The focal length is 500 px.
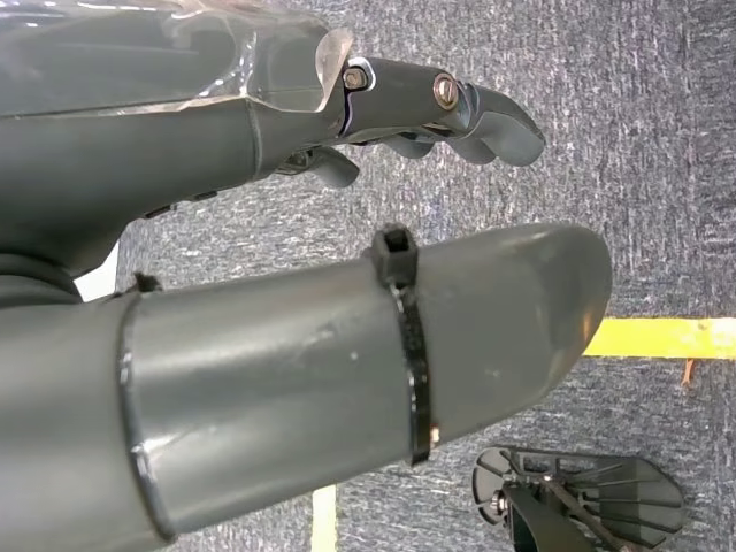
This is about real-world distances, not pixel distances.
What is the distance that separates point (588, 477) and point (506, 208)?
1.137 feet

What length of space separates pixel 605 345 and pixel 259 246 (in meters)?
0.595

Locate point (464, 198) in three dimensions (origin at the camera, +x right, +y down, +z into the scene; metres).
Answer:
(0.135, -0.109, 0.687)

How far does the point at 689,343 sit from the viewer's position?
51.6 centimetres

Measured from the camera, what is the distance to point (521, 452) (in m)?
0.598

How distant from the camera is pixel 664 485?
1.666 ft

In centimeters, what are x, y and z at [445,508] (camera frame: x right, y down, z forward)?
(10.6, 31.6, 66.0)

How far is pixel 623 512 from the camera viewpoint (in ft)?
1.709

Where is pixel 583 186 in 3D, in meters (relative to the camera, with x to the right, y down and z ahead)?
(0.269, -0.112, 0.597)

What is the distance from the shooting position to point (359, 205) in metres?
0.787

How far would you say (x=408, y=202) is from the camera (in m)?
0.736

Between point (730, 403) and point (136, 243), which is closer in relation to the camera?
point (730, 403)

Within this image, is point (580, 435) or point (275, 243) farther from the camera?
point (275, 243)

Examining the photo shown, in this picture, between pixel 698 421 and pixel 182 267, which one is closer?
pixel 698 421

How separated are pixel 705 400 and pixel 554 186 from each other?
0.993 feet

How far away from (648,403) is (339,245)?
489mm

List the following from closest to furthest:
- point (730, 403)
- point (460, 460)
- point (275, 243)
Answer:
1. point (730, 403)
2. point (460, 460)
3. point (275, 243)

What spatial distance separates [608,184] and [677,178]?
0.247 feet

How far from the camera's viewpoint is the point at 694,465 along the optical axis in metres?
0.501

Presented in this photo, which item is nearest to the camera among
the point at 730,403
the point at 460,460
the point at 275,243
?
the point at 730,403

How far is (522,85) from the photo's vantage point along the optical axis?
2.142 ft

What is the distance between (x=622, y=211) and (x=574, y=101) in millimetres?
157

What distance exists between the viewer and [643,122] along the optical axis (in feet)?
1.850
